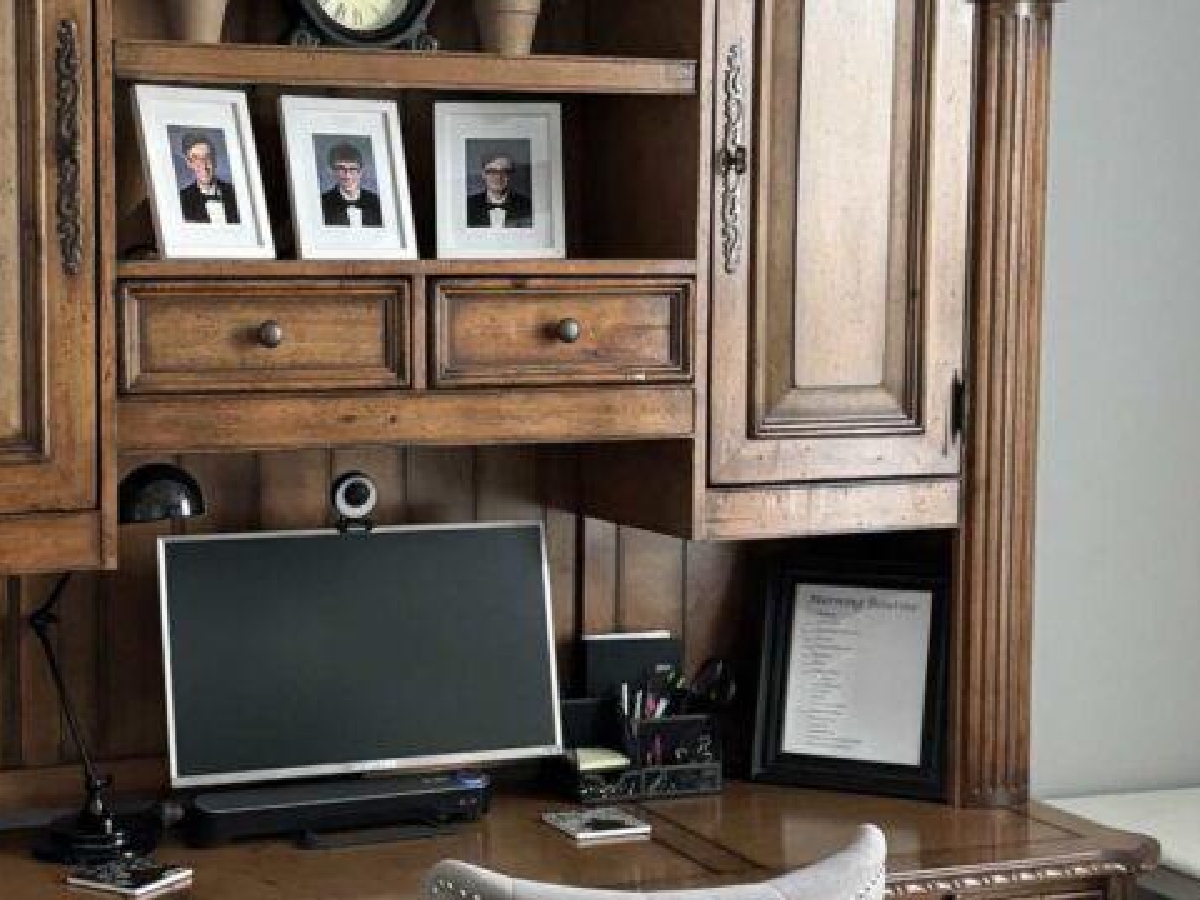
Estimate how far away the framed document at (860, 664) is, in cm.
316.4
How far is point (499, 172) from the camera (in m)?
3.016
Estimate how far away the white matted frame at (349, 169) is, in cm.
288.3
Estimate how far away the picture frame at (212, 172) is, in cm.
277.7
